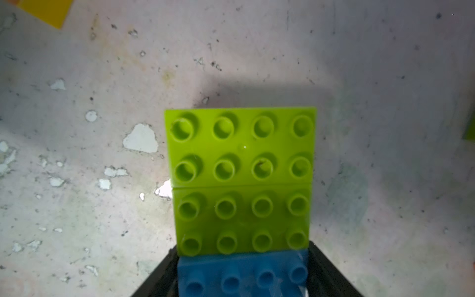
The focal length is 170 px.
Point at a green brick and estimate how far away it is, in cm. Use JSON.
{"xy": [208, 234], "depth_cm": 7.7}
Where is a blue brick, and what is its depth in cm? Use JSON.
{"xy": [268, 274], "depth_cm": 7.9}
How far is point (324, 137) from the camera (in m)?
0.113
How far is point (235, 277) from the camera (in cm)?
7.3
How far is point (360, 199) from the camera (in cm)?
12.2
